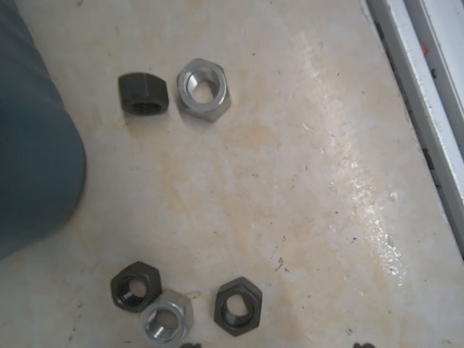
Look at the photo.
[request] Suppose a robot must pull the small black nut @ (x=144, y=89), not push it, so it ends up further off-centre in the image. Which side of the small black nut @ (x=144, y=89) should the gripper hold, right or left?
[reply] Left
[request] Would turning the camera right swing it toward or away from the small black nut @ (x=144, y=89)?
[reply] Away from
